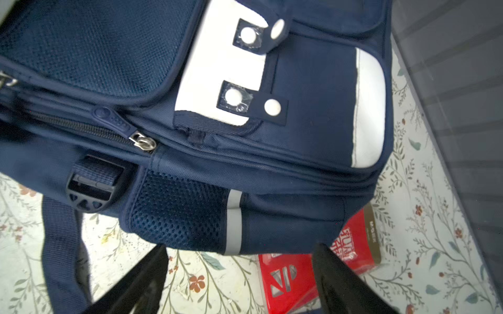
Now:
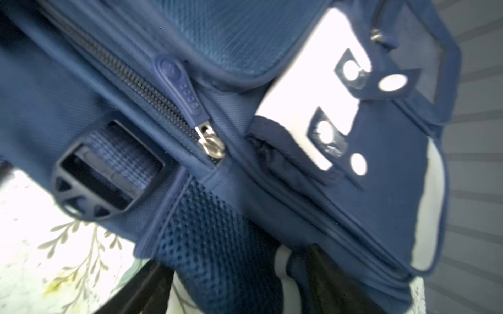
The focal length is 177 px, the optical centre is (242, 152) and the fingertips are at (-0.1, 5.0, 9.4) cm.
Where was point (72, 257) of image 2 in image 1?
[109, 222]
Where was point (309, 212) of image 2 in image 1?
[238, 159]
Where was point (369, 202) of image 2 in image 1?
[293, 131]
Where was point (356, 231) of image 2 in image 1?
[283, 158]
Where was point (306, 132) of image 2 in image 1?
[217, 104]
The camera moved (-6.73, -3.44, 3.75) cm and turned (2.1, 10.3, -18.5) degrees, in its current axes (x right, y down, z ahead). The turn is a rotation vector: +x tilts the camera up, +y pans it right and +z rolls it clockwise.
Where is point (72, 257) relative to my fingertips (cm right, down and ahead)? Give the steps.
In image 1: (109, 222)
Lens distortion: small
Corrected for the turn = (109, 222) rotated by (-2.1, -10.3, 18.5) degrees = (28, 182)
Disparity in y = 182 - 257 = -75 px
Pixels from centre = 182 - 152 = 30 px
Depth = (focal length * move down - pixels from centre * move ahead) / disparity = (177 * (-3.44) - 30 * 3.75) / (-75) = (-608.88 - 112.5) / (-75) = -721.38 / (-75) = 9.6 cm
Right of the camera ~ -9.3 cm
Down from the camera ~ 5.4 cm
From the fingertips = (right, down, depth) - fingertips = (-9.3, 5.4, 9.6) - (-0.1, 5.0, 9.4) = (-9.2, 0.4, 0.2) cm
Would the fingertips close on that exact spot? no
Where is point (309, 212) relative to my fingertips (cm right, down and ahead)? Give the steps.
In image 1: (238, 159)
Lens distortion: small
Corrected for the turn = (238, 159) rotated by (-2.1, -10.3, 18.5) degrees = (203, 159)
Disparity in x = 203 - 309 = -106 px
Pixels from centre = 203 - 242 = -39 px
Depth = (focal length * move right - pixels from centre * move ahead) / disparity = (177 * (-6.73) - (-39) * 3.75) / (-106) = (-1191.21 - (-146.25)) / (-106) = -1044.96 / (-106) = 9.9 cm
Right of the camera ~ 3.7 cm
Down from the camera ~ 3.1 cm
From the fingertips = (right, down, depth) - fingertips = (3.7, 3.1, 9.9) - (-0.1, 5.0, 9.4) = (3.8, -1.9, 0.5) cm
Would the fingertips close on that exact spot? maybe
